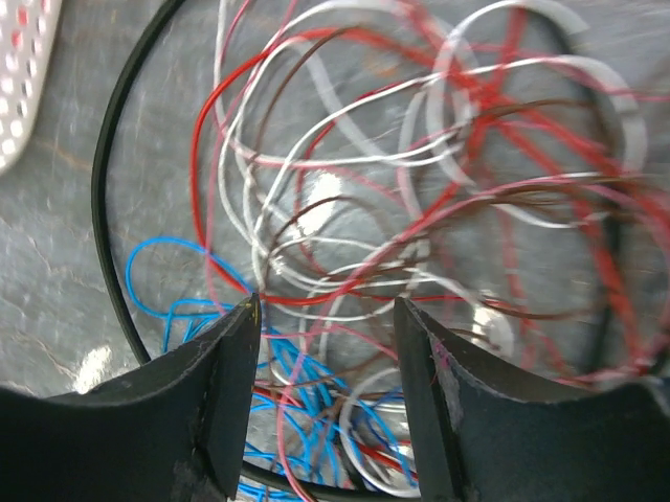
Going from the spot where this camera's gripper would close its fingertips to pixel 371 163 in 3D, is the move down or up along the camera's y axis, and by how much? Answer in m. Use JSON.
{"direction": "up", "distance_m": 0.062}

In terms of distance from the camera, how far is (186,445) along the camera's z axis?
7.3cm

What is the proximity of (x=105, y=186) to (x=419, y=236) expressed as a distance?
0.578 feet

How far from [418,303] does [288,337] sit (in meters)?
0.07

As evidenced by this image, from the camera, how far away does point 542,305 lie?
0.580 ft

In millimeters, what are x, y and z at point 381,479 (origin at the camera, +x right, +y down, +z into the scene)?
(24, 111, 198)

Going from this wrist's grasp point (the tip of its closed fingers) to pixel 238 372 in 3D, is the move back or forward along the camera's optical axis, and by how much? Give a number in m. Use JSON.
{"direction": "back", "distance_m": 0.037}

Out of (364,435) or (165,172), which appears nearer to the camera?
(364,435)

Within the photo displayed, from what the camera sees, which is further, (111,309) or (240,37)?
(111,309)

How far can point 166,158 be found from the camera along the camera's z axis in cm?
21.9

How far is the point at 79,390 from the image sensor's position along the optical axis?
0.24 metres

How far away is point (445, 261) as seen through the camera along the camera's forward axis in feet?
0.60

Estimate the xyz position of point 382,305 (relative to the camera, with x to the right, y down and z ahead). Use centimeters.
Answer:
(2.3, 2.5, 19.1)

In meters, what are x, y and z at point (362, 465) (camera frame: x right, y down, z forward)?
(0.014, 0.102, 0.194)

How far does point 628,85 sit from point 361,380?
0.564ft

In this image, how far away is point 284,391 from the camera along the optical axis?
0.20 m

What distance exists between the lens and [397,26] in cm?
18.6

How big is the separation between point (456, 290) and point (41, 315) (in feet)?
0.80

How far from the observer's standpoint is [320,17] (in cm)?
19.4

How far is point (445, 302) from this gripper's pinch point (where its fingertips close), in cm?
6.4

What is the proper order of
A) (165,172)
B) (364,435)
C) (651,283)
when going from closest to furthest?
(651,283), (364,435), (165,172)

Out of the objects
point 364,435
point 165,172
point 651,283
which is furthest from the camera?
point 165,172

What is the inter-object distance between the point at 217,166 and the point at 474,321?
0.15 meters

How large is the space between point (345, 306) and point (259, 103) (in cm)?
11.0

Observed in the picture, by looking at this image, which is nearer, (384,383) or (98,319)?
(384,383)

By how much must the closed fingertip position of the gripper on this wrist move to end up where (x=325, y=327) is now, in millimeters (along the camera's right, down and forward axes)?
(-2, 16, 50)

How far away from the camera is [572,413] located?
0.04m
